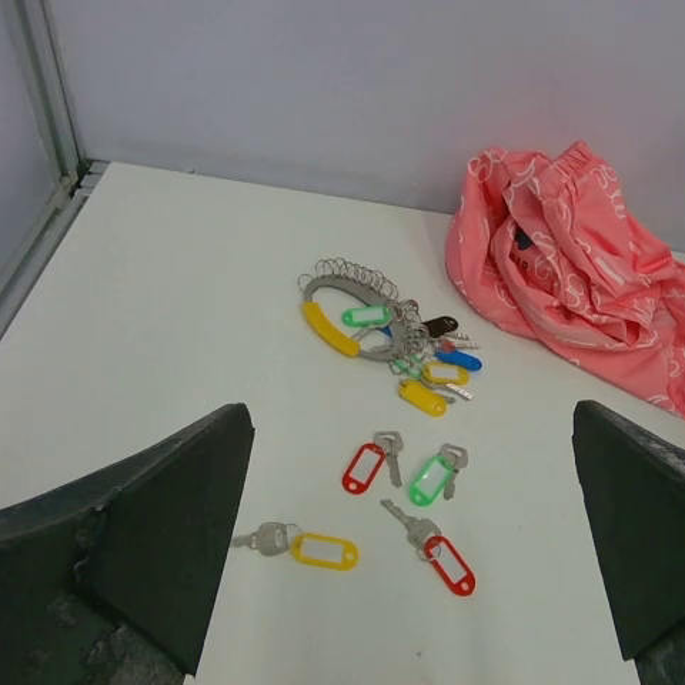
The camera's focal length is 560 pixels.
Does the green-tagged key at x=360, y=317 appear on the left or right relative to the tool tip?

left

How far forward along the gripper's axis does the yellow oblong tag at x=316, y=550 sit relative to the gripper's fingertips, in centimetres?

5.9

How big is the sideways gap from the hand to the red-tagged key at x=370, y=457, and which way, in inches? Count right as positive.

-1.4

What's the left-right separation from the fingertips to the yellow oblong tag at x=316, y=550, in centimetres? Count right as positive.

-7.0

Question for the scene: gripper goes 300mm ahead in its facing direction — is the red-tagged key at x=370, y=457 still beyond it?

Nope

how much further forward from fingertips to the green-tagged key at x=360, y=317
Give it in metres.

0.298

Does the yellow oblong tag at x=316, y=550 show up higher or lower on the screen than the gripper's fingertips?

Lower

